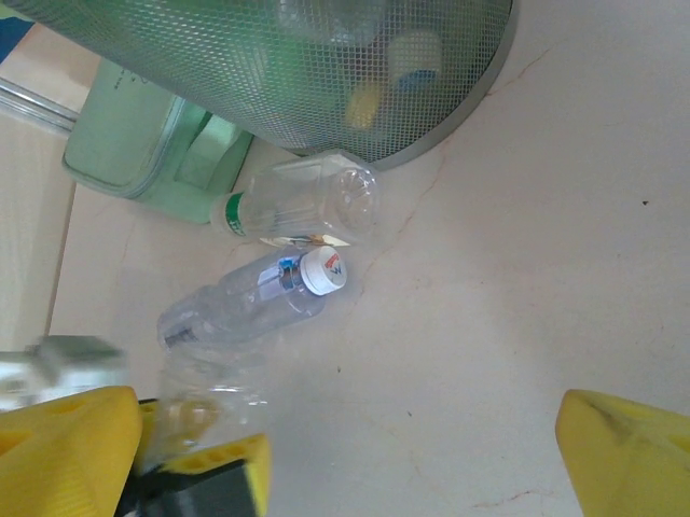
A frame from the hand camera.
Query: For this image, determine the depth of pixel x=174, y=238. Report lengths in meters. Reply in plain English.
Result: From where the picture was taken, pixel x=174, y=238 is about 0.474 meters away.
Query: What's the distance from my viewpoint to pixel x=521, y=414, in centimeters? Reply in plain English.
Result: The camera sees pixel x=521, y=414 at a depth of 23.0 centimeters.
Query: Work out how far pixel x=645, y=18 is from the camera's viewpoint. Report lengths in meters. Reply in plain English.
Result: The range from the camera to pixel x=645, y=18 is 0.238 meters.
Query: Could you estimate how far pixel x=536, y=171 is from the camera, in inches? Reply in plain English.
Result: The depth of pixel x=536, y=171 is 10.0 inches.
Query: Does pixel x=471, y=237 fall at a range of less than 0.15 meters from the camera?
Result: No
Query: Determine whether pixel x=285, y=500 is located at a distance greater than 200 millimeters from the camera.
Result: Yes
